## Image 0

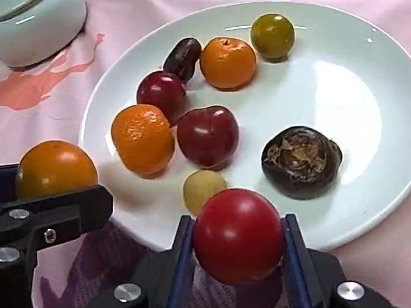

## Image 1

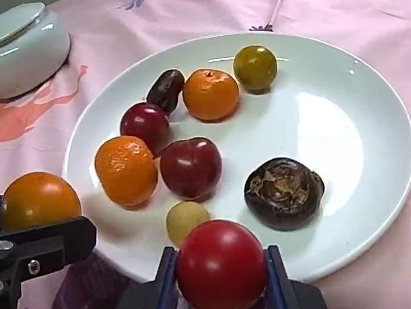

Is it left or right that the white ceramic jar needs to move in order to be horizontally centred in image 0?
Right
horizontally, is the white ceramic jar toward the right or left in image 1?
Left
